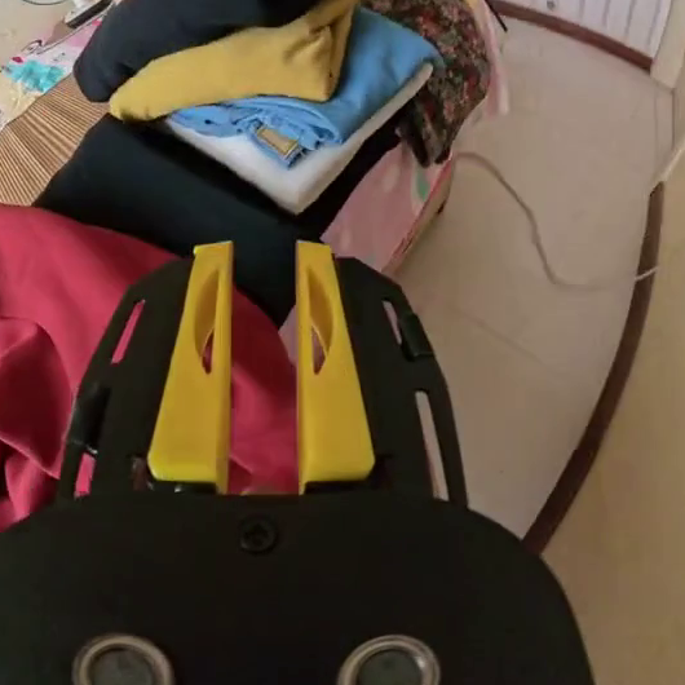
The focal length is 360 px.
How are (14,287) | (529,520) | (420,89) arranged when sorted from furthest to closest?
1. (529,520)
2. (420,89)
3. (14,287)

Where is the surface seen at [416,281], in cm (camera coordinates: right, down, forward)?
(22.9, -17.8, 109.3)

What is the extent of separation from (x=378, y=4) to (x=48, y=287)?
0.584 metres

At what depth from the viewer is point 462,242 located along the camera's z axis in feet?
3.684

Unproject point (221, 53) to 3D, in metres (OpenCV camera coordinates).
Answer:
(-0.104, -0.270, 0.253)

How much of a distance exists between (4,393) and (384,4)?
700 millimetres

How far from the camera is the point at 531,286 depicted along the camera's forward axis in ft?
3.544

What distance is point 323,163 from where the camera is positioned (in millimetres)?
317

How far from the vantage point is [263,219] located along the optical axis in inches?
12.21

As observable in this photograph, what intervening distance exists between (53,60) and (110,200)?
1127mm

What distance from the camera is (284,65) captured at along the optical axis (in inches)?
9.72

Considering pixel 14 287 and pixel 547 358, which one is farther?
pixel 547 358

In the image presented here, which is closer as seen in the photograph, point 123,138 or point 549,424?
point 123,138

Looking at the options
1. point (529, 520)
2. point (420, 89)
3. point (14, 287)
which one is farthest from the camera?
point (529, 520)

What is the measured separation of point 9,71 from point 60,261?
157.1 cm

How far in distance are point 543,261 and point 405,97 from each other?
0.986 metres

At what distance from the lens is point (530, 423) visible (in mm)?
982

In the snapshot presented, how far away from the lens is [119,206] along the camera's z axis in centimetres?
32.4

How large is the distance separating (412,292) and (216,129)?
843 mm

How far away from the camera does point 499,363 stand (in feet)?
3.363

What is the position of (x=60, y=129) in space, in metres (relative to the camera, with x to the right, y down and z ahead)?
(-0.608, -0.443, 0.522)

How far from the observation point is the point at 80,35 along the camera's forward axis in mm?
732
